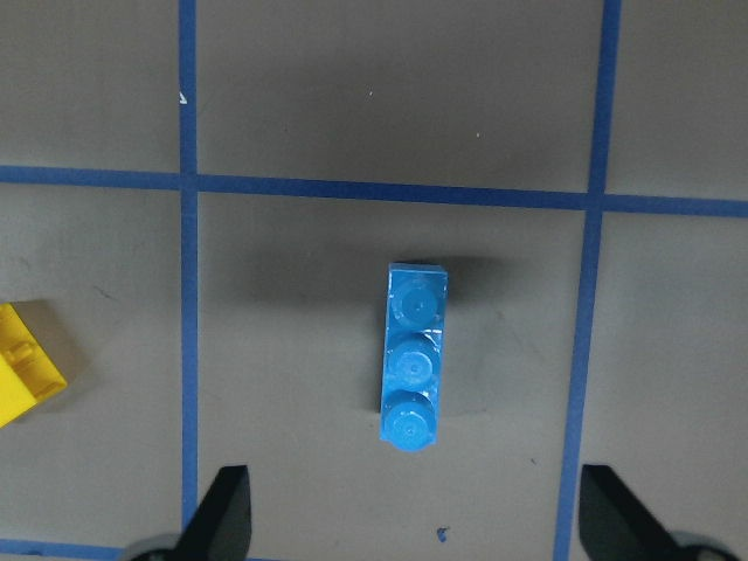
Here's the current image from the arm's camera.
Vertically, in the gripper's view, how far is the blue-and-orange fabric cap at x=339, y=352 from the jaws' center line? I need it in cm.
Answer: No blue-and-orange fabric cap in view, so I can't say.
At which pixel can you see the blue block, and how far away, in cm?
Answer: x=411, y=357, 26.7 centimetres
